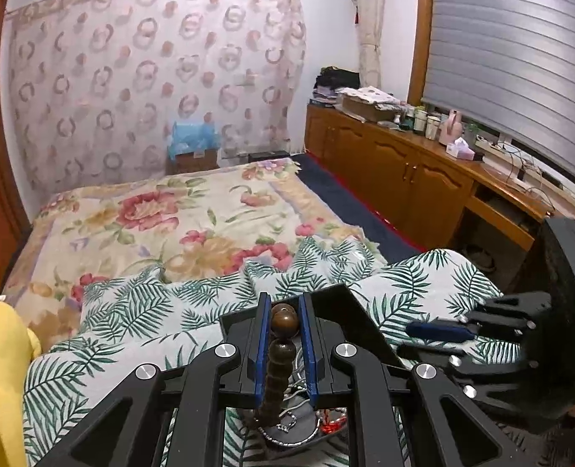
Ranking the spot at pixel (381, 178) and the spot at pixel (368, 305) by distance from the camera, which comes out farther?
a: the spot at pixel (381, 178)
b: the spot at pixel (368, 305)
a
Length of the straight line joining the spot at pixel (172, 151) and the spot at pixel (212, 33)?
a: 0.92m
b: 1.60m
a
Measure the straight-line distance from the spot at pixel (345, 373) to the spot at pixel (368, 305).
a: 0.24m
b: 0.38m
a
